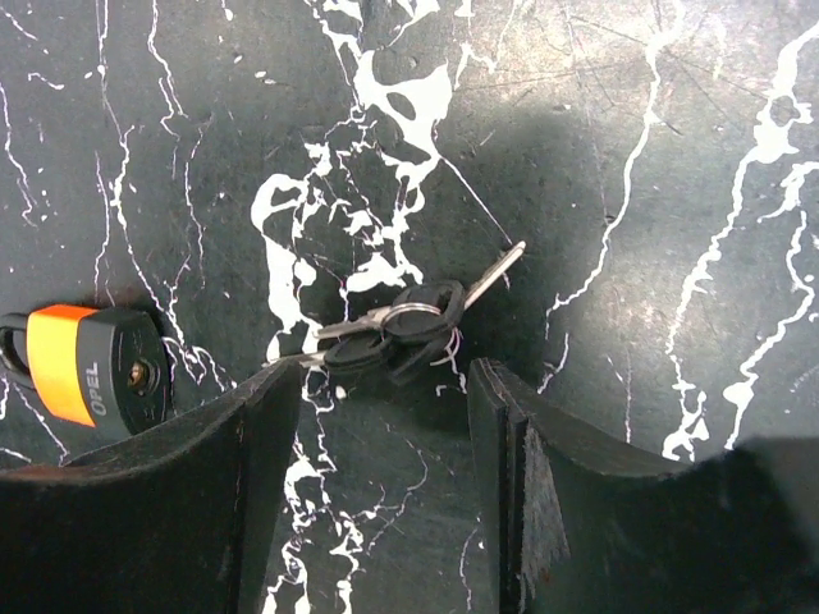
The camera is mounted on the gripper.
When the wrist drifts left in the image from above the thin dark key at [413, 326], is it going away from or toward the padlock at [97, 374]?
toward

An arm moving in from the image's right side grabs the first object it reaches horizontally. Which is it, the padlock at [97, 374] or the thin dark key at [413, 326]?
the thin dark key

